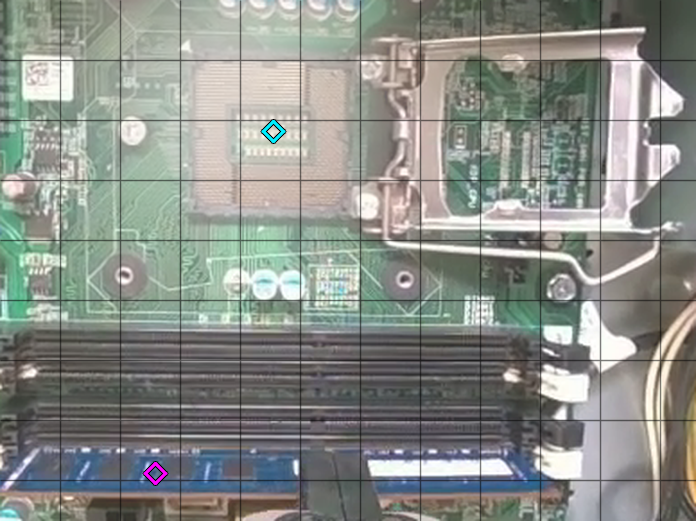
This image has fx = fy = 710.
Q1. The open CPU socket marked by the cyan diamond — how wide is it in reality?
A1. 0.04 m

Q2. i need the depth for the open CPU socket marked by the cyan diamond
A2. 0.18 m

